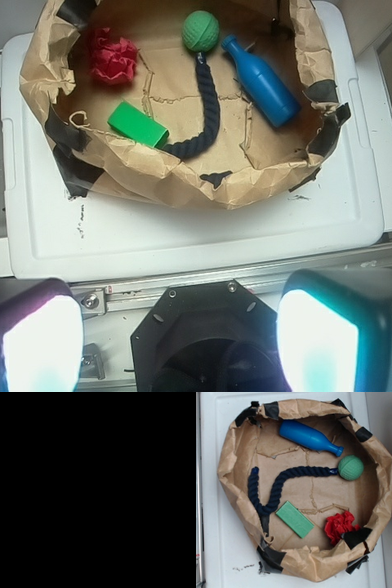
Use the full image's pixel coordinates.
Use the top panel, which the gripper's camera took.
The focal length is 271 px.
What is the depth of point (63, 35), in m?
0.203
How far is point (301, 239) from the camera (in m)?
0.307
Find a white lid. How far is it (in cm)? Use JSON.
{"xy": [193, 232], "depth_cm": 31.1}
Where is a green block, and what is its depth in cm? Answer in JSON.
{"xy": [138, 123], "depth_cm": 27.3}
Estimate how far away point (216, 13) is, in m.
0.282
